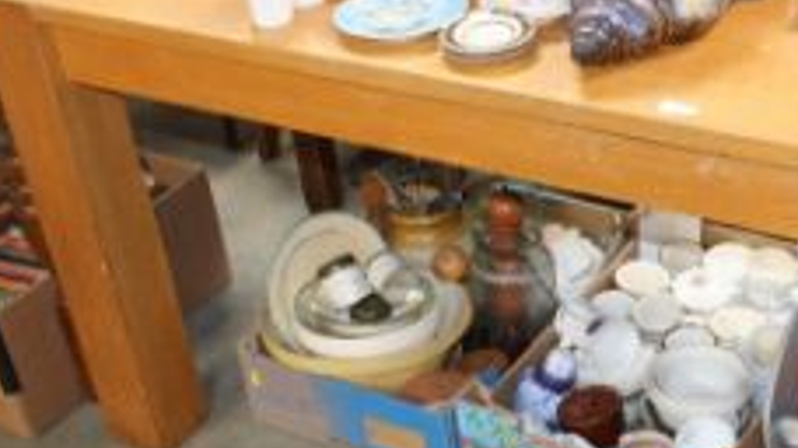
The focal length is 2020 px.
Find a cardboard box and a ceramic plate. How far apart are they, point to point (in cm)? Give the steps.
Cardboard box: pixel (355, 418), depth ≈ 325.7 cm
Ceramic plate: pixel (400, 12), depth ≈ 274.6 cm
Offset in the image plane ≈ 60.8 cm
Depth offset = 325.7 - 274.6 = 51.1 cm
Distance = √(offset in the image plane² + depth offset²) = √(60.8² + 51.1²) = 79.4 cm
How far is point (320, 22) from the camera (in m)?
2.771
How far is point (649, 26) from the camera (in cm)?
257.5
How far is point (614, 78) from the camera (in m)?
2.589
